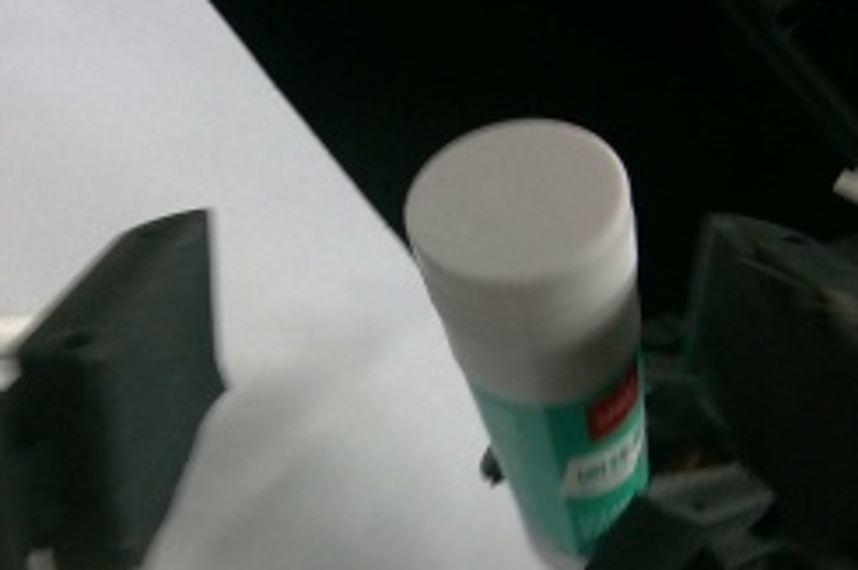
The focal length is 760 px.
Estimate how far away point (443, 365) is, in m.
0.457
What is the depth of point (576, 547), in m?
0.131
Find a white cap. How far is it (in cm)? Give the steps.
Pixel: (523, 194)
Edge pixels: (412, 240), (627, 207)
Size in the image = √((627 − 412)² + (240 − 207)²) = 218 px
Physical size ≈ 2.4 cm
Depth = focal length × physical size ÷ size in the image = 760 × 2.4 ÷ 218 = 8.4 cm
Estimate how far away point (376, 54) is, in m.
1.147
